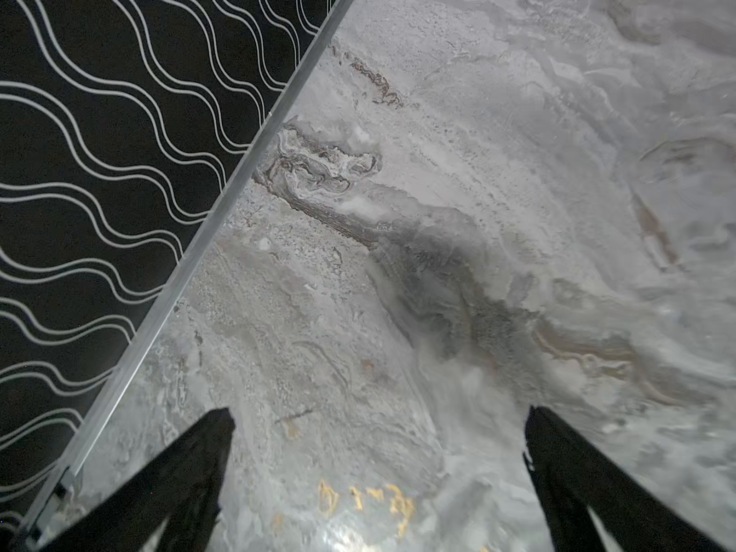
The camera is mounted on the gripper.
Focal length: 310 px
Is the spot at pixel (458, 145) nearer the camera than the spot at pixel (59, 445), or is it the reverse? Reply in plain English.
That's the spot at pixel (458, 145).
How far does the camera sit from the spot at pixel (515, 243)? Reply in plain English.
It's about 199 mm away.
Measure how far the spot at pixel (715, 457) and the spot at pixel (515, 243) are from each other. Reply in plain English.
Approximately 136 mm.
